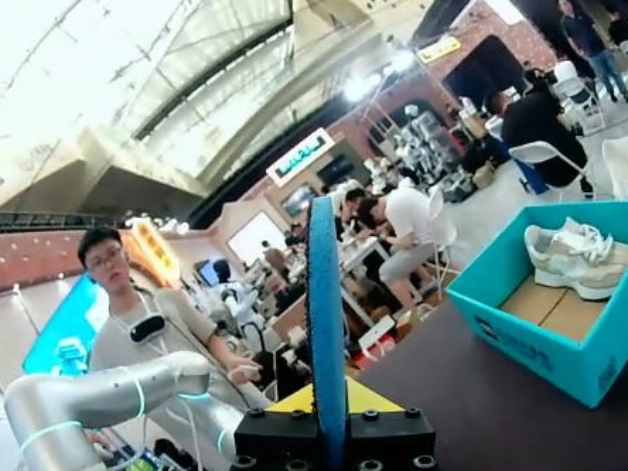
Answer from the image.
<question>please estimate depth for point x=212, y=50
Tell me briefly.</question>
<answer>The z-distance from the camera to point x=212, y=50 is 480.3 cm.</answer>
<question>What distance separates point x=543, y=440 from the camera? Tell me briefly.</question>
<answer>The range from the camera to point x=543, y=440 is 23.9 cm.</answer>
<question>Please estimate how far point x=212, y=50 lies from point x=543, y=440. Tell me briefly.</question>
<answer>Straight-line distance, point x=212, y=50 to point x=543, y=440: 647.6 cm.</answer>
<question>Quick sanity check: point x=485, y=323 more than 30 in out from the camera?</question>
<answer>no</answer>
